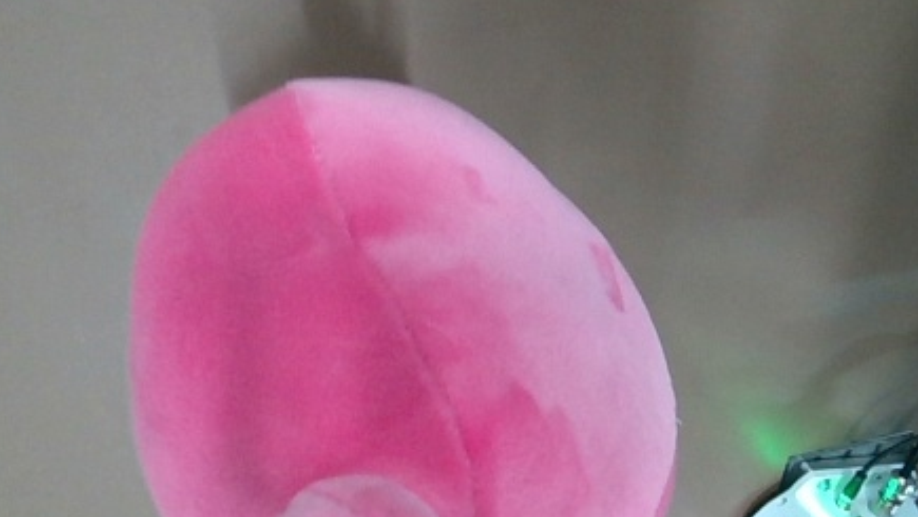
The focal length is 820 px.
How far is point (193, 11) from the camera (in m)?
0.51
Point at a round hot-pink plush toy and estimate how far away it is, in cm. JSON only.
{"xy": [385, 323], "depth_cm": 16.5}
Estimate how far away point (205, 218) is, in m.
0.18
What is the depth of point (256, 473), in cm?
16.6
